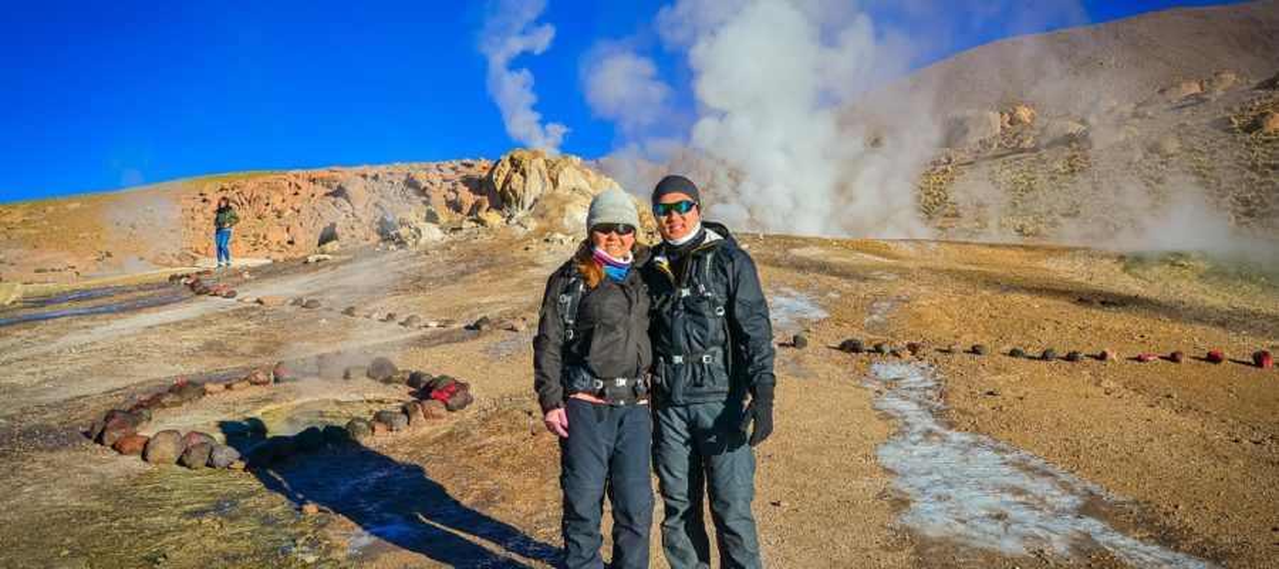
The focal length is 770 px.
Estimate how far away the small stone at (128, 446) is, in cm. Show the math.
Edges: (114, 442), (146, 446)
True size: about 23.9 cm
Size in the image = sqrt((146 - 114)^2 + (446 - 442)^2) = 32 px
Depth = focal length * true size / size in the image = 770 * 23.9 / 32 = 575.1 cm
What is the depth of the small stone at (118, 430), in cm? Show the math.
Edges: (100, 441), (133, 421)
True size: about 31.4 cm
Size in the image = sqrt((133 - 100)^2 + (441 - 421)^2) = 39 px
Depth = focal length * true size / size in the image = 770 * 31.4 / 39 = 619.9 cm
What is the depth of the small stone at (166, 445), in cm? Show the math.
Edges: (144, 447), (184, 447)
True size: about 29.2 cm
Size in the image = 184 - 144 = 40 px
Depth = focal length * true size / size in the image = 770 * 29.2 / 40 = 562.1 cm
